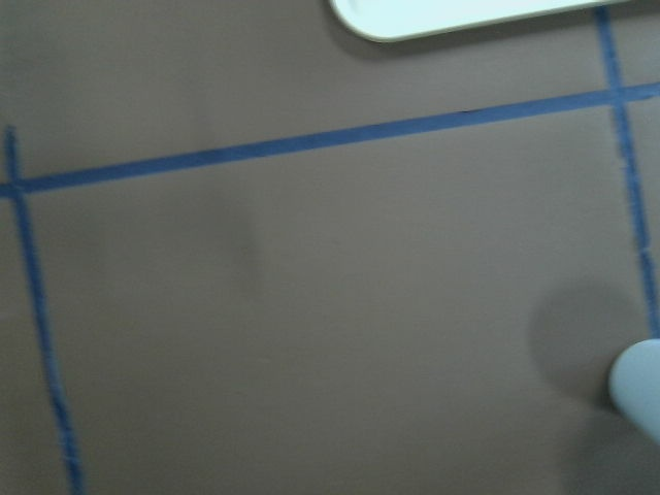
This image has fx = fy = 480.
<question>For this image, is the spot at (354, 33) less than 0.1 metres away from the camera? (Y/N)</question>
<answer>N.</answer>
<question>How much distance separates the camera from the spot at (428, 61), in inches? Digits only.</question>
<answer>12.3</answer>
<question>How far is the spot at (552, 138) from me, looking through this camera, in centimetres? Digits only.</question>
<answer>31.4</answer>
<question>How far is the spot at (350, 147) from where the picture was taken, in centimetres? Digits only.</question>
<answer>31.5</answer>
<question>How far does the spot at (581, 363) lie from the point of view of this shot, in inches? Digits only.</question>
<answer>12.5</answer>
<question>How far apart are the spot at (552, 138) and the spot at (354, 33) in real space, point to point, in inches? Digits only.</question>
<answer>5.8</answer>
